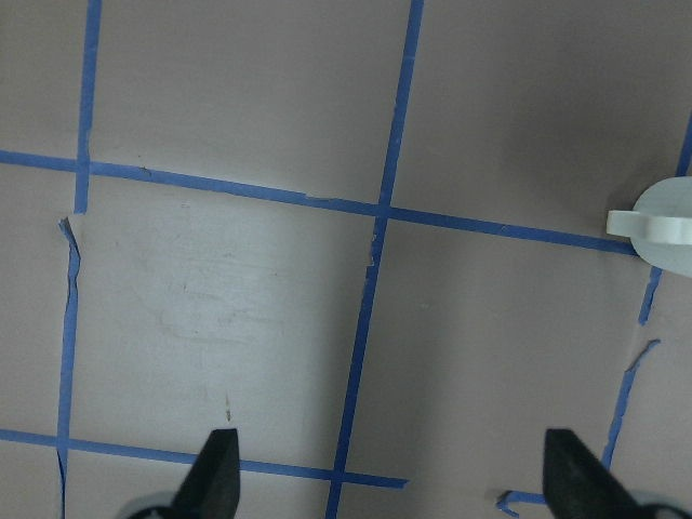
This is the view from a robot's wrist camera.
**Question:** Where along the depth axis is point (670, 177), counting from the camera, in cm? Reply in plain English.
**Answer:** The estimated depth of point (670, 177) from the camera is 41.8 centimeters.

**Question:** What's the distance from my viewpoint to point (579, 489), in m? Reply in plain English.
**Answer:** The distance between the lens and point (579, 489) is 0.123 meters.

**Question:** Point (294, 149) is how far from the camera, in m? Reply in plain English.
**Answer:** From the viewpoint of this photo, point (294, 149) is 0.401 meters away.

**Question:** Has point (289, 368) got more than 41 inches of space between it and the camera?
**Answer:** no

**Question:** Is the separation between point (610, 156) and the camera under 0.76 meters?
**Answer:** yes

